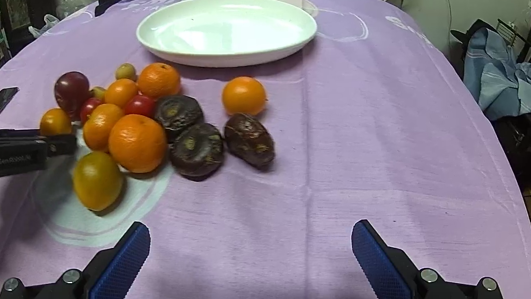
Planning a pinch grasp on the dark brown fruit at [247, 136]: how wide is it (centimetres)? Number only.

4.1

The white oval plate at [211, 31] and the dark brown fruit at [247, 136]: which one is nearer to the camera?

dark brown fruit

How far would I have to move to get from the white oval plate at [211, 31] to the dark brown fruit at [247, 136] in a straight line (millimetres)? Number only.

258

